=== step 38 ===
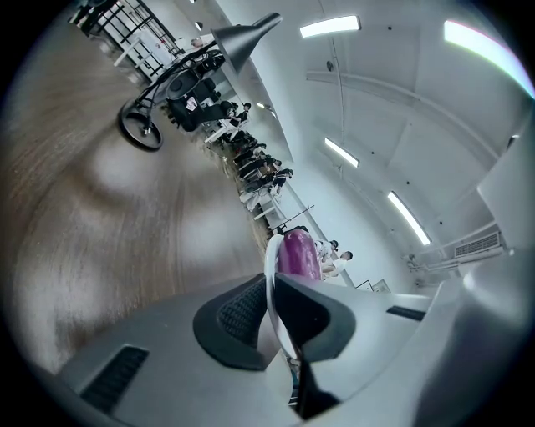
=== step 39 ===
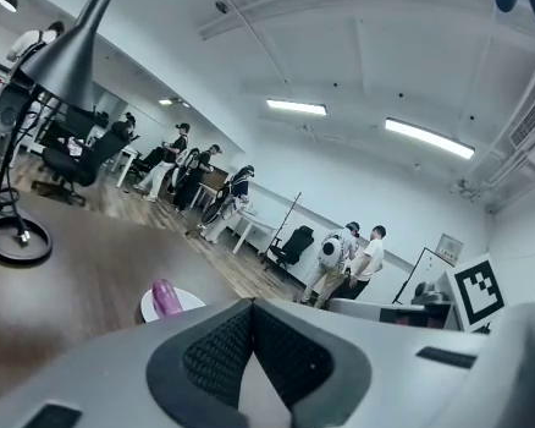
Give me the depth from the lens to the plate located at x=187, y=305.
0.37 m
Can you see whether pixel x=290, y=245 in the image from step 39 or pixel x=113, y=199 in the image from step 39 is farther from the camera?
pixel x=290, y=245 in the image from step 39
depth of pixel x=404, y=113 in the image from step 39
2.42 m
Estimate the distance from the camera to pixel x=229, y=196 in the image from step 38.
0.60 m
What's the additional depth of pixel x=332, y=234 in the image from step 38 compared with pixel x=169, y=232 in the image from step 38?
3.26 m
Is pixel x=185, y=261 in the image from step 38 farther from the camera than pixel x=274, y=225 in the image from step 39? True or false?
false
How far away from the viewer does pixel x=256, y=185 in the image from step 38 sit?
3.28 m
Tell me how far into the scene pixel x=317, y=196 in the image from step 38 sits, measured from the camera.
3.99 m
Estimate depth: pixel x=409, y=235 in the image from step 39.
3.08 m
